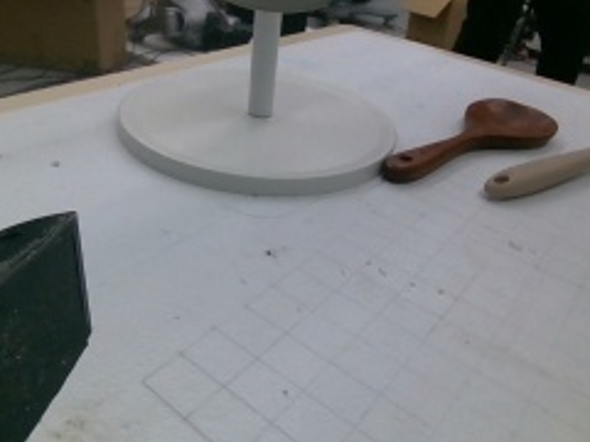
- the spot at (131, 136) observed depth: 35 cm
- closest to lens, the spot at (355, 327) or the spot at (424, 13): The spot at (355, 327)
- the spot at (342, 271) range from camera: 27 cm
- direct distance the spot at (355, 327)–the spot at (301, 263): 5 cm
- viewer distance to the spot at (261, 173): 33 cm
